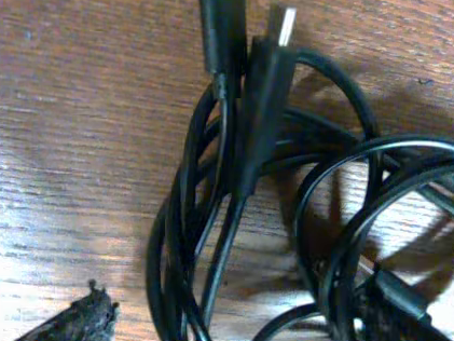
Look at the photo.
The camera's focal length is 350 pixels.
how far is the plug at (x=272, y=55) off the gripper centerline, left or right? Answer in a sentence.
The off-center distance of the plug at (x=272, y=55) from the gripper centerline is 0.6 centimetres to the right.
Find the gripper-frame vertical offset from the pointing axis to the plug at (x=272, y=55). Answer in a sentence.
For the arm to point straight at the plug at (x=272, y=55), its up/down shift in the gripper's own frame is 6.6 centimetres up.
